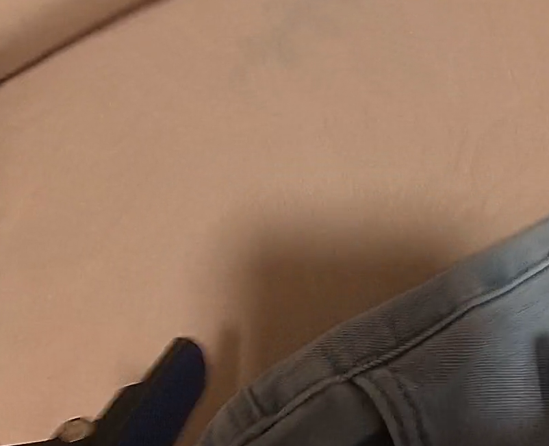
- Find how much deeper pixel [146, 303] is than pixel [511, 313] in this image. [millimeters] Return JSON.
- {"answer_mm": 48}
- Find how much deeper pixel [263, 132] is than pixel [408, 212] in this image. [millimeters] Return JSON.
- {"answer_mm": 29}
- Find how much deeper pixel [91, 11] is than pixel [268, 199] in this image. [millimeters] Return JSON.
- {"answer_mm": 86}
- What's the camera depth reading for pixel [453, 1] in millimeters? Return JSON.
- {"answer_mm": 173}
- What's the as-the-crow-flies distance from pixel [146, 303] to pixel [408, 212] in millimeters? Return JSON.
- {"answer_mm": 105}
